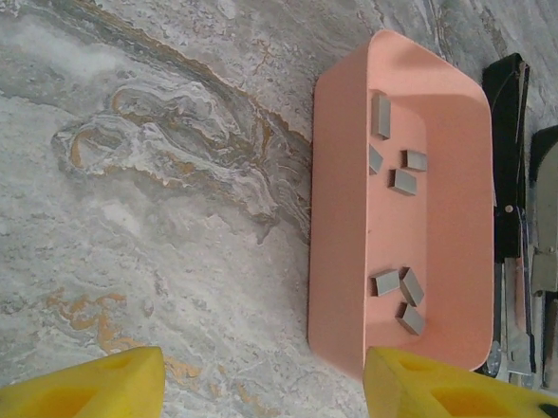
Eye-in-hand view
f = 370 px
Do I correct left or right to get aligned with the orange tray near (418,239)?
Right
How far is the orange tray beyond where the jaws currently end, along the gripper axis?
About 170 millimetres
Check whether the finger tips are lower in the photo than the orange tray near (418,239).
Yes
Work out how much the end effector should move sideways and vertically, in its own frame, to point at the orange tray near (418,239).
111 millimetres right, 51 millimetres down
